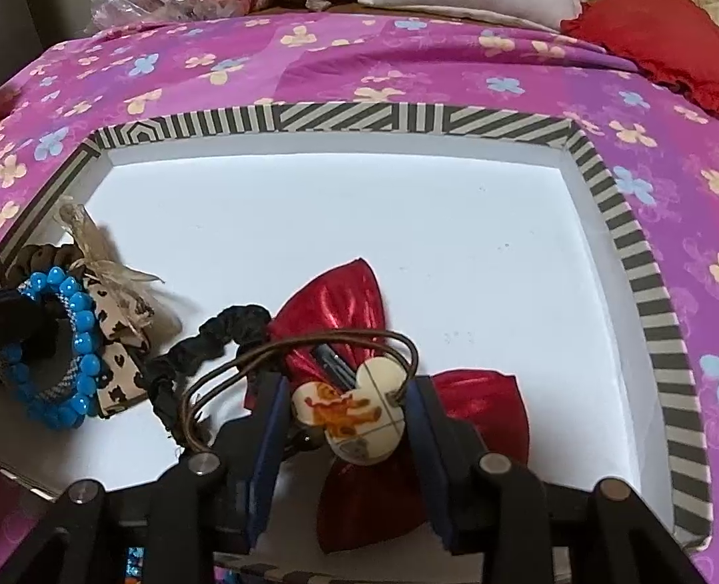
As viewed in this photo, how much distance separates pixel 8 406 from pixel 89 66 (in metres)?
0.60

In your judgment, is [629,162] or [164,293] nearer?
[164,293]

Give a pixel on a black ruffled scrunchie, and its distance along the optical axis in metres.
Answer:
(203, 353), 0.153 metres

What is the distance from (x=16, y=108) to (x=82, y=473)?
635 millimetres

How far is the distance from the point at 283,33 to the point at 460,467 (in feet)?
1.60

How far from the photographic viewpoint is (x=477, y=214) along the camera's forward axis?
0.20m

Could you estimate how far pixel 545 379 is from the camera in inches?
5.80

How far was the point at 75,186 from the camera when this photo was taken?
22.3cm

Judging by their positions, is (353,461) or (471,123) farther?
(471,123)

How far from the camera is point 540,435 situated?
13.4 cm

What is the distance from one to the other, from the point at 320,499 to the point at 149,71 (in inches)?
19.66

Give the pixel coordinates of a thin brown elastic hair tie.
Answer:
[256,359]

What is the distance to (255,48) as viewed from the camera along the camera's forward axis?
397mm

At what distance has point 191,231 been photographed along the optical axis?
0.21 m

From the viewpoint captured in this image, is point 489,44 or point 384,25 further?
point 384,25

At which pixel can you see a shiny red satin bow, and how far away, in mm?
[356,299], 151 mm

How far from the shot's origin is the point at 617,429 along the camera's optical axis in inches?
5.13

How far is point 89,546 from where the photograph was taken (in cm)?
4.7

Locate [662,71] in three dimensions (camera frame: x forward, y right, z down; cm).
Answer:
(35.2, 38.8, -27.4)

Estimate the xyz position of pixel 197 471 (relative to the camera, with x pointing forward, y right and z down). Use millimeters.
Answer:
(71, -32, 36)
